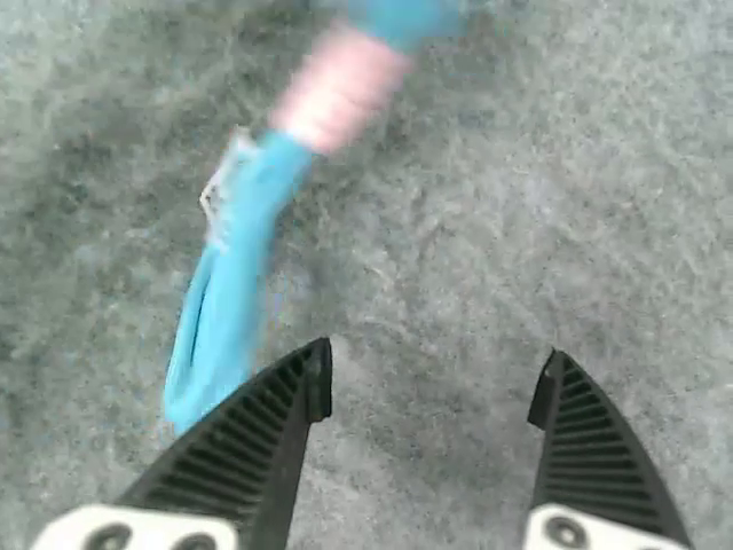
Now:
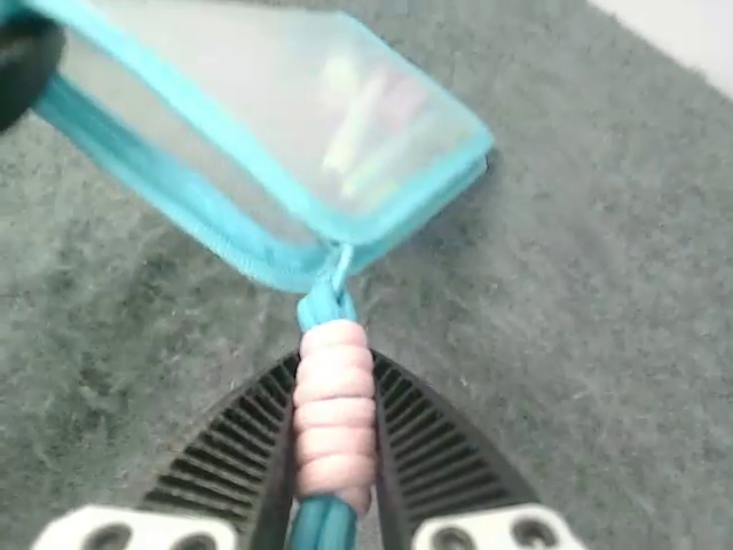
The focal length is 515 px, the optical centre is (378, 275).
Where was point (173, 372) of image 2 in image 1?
[110, 329]
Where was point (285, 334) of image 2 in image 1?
[286, 273]
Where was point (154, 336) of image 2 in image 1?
[79, 270]
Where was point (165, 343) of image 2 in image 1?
[97, 282]
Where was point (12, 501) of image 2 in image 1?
out of view
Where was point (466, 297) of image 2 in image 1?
[575, 223]
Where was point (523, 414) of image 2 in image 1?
[644, 408]
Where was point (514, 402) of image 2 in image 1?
[632, 391]
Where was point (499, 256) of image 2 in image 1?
[635, 155]
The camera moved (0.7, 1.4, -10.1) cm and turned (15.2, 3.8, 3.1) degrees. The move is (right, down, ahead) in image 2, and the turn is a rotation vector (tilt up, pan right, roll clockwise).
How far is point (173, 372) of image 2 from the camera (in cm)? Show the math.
Match in image 1: (110, 329)
Lens distortion: small
Corrected for the turn = (110, 329) rotated by (-15.2, -3.8, -3.1) degrees = (51, 498)
Shift in y = 498 - 372 = 126 px
Pixels from centre = 498 - 275 = 223 px
Depth = (focal length * move down - pixels from centre * move ahead) / shift = (515 * 1.4 - 223 * (-10.1)) / 126 = (721 - (-2252.3)) / 126 = 2973.3 / 126 = 23.6 cm
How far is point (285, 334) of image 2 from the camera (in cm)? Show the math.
Match in image 1: (286, 273)
Lens distortion: small
Corrected for the turn = (286, 273) rotated by (-15.2, -3.8, -3.1) degrees = (250, 420)
Shift in y = 420 - 334 = 86 px
Pixels from centre = 420 - 275 = 145 px
Depth = (focal length * move down - pixels from centre * move ahead) / shift = (515 * 1.4 - 145 * (-10.1)) / 86 = (721 - (-1464.5)) / 86 = 2185.5 / 86 = 25.4 cm
